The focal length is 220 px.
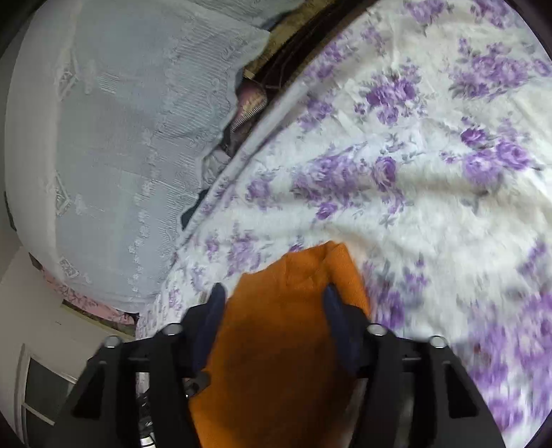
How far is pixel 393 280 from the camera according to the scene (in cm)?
9.0

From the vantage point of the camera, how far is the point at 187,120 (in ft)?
1.354

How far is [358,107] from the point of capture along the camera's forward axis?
14.9 cm

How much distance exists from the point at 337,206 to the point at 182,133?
43.2 centimetres

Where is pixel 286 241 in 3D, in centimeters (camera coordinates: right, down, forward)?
(0.9, 1.5, 19.6)

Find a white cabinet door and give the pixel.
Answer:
[37,391]

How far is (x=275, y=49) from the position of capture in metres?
0.323

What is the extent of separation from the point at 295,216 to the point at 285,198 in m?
0.020

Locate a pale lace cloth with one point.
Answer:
[126,151]

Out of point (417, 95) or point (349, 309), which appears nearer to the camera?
point (349, 309)

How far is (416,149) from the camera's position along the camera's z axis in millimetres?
97

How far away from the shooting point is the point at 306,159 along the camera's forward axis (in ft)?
0.598

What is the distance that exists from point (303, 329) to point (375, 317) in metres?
0.046

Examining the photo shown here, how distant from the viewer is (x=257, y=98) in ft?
1.383

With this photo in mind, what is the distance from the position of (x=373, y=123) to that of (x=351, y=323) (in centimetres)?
13.8

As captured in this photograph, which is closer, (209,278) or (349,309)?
(349,309)

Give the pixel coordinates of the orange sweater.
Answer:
[285,328]

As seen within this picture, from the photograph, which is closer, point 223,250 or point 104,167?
point 223,250

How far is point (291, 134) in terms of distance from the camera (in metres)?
0.211

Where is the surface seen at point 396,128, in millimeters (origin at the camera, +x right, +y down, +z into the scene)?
(82, -66, 123)
